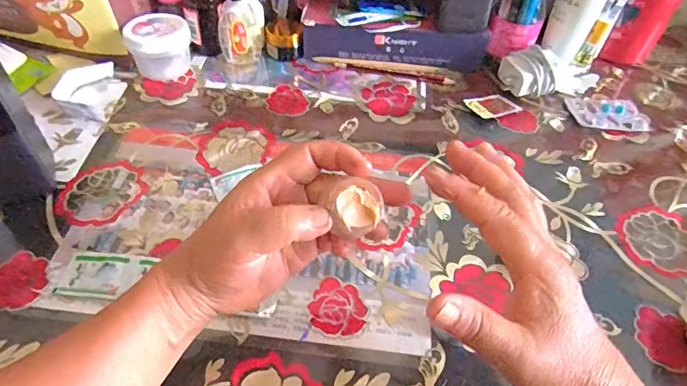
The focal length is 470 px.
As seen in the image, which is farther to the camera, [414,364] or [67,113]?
[67,113]

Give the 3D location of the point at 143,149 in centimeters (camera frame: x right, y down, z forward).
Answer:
(-19.5, -4.3, 45.5)

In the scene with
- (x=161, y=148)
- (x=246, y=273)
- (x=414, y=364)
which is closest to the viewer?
(x=246, y=273)

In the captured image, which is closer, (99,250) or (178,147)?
(99,250)

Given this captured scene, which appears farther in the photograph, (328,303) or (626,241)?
(626,241)

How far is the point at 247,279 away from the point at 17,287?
8.49 inches

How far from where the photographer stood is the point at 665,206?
438 mm

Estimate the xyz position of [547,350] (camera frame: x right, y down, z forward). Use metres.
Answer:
(0.097, 0.075, 0.224)

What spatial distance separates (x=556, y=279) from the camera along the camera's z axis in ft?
0.777

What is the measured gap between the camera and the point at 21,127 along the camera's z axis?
419 millimetres

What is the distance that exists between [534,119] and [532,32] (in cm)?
10.5

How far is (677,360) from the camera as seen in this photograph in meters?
0.342

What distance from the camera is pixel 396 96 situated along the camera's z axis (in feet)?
1.723

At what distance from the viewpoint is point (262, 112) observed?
498mm

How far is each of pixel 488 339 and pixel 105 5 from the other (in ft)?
1.612

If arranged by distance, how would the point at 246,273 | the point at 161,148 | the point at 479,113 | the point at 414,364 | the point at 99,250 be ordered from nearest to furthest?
the point at 246,273
the point at 414,364
the point at 99,250
the point at 161,148
the point at 479,113

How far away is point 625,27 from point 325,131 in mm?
378

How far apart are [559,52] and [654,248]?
0.256m

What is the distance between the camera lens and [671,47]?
0.623 metres

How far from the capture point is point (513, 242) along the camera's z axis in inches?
9.42

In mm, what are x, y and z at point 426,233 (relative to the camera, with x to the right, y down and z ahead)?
(72, 35, 407)

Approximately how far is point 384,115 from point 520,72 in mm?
155

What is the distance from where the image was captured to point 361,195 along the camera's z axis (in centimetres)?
25.4
